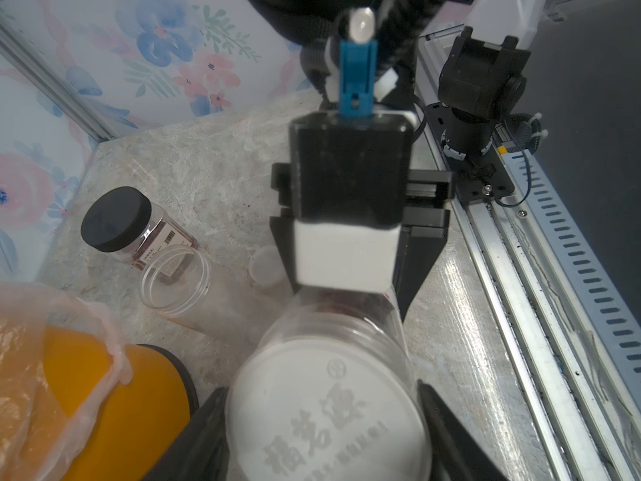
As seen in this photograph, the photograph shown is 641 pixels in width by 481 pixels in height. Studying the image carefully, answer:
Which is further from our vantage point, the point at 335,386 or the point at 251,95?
the point at 251,95

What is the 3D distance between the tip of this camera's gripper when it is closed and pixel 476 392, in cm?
26.5

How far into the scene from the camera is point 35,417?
0.17 metres

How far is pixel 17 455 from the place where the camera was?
153 mm

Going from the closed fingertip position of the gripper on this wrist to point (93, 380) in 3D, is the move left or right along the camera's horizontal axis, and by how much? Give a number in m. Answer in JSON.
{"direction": "left", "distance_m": 0.180}

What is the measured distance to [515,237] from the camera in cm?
34.4

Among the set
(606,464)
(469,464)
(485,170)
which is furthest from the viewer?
(485,170)

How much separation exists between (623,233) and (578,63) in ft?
1.03

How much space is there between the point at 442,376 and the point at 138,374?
1.022 feet

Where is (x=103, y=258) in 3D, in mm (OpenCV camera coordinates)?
(-376, 30, 469)

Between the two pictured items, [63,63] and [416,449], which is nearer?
[416,449]

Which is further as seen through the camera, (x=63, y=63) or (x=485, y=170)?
(x=63, y=63)

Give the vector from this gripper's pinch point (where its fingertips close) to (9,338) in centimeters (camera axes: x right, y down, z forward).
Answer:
(-20.3, 0.8, 8.0)

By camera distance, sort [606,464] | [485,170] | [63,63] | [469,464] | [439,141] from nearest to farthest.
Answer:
[469,464]
[606,464]
[485,170]
[439,141]
[63,63]

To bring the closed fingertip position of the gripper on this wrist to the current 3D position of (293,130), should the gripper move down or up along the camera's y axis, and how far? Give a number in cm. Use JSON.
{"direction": "up", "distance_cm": 7.8}

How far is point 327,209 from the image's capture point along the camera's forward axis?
0.07 metres

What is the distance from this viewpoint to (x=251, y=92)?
2.083 ft

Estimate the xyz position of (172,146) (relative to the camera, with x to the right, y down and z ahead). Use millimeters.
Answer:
(-313, -186, 572)

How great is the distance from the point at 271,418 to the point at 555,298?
1.182ft

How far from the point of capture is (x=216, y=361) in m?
0.35

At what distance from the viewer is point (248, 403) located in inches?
3.13

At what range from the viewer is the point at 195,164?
1.742 ft

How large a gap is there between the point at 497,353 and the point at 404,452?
0.924 feet

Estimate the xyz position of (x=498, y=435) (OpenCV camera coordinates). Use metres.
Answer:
(0.175, 0.180, 0.259)

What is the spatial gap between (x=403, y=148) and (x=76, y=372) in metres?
0.27

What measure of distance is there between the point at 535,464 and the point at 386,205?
0.32 m

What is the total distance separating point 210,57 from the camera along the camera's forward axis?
57.1 cm
